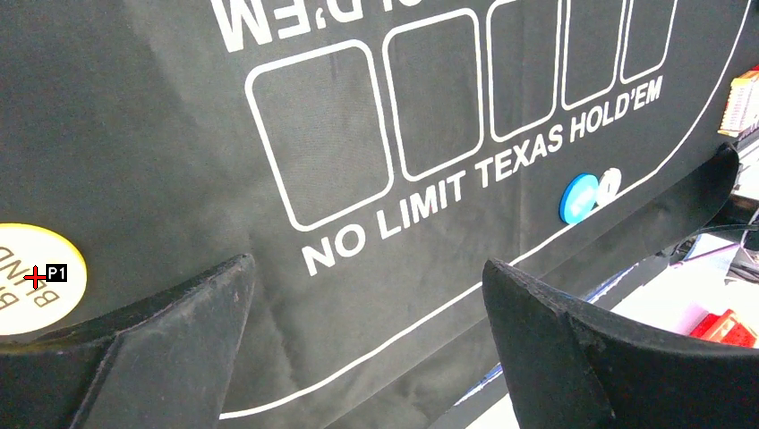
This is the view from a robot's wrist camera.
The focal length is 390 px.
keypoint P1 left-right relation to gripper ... left
